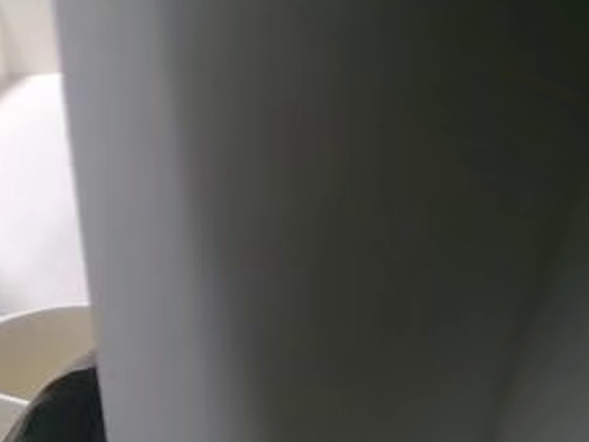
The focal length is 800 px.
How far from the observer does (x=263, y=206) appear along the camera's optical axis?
1.96 inches

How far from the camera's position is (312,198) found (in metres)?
0.048

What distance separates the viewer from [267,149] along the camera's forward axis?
48mm

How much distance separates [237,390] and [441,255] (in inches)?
0.69

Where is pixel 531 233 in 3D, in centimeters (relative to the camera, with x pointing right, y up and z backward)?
(1.4, -0.1, -4.8)

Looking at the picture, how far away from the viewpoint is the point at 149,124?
5.2 cm

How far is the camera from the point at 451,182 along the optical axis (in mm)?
47

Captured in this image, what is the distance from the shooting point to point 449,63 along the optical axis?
0.044 metres

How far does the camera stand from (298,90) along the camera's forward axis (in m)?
0.047

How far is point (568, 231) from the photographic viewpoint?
48 millimetres

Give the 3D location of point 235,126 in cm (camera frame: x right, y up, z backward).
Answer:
(-0.4, 0.6, -4.8)

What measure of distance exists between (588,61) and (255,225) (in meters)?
0.021

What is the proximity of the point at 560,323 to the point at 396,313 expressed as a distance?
10 millimetres

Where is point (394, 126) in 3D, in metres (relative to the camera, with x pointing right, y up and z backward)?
(0.006, 0.005, -0.046)

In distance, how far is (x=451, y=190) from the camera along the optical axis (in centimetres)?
4.7
